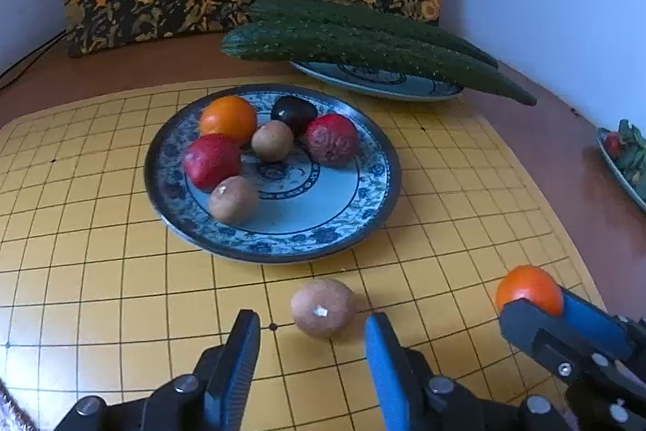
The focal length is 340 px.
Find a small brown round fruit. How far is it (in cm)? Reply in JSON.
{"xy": [322, 306], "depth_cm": 12.8}
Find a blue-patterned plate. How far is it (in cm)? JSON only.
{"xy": [313, 212], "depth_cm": 18.1}
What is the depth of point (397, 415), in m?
0.073
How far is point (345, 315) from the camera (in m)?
0.129
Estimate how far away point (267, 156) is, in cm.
18.9
